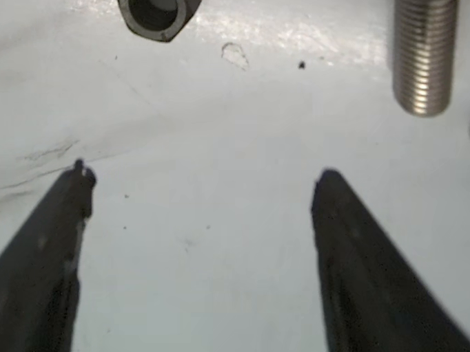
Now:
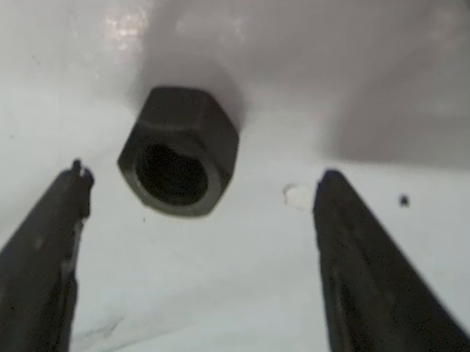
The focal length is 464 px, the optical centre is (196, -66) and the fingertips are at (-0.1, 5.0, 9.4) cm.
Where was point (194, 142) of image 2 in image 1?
out of view
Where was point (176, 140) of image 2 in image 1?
out of view
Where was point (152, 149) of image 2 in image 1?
out of view
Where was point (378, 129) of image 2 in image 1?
[295, 7]
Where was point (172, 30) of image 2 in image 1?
out of view
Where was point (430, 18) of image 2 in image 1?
out of view
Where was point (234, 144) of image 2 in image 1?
[198, 2]
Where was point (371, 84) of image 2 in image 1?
out of view
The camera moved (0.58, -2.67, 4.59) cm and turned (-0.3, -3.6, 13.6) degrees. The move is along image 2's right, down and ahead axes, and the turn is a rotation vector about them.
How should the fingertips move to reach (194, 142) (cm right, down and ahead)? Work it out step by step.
Match in image 1: out of view, so can't triangulate
Depth by eye ~ 9.6 cm
Right of the camera ~ 0.0 cm
Down from the camera ~ 4.1 cm
From the fingertips = (right, down, depth) - fingertips = (0.0, 4.1, 9.6) - (-0.1, 5.0, 9.4) = (0.1, -0.9, 0.2) cm
If I closed now, would that point be between the fingertips? maybe
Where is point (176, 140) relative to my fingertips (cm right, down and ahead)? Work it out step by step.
Match in image 1: out of view, so can't triangulate
Depth by eye ~ 9.7 cm
Right of the camera ~ -0.4 cm
Down from the camera ~ 4.1 cm
From the fingertips = (right, down, depth) - fingertips = (-0.4, 4.1, 9.7) - (-0.1, 5.0, 9.4) = (-0.3, -0.9, 0.3) cm
If I closed now, would that point be between the fingertips? maybe
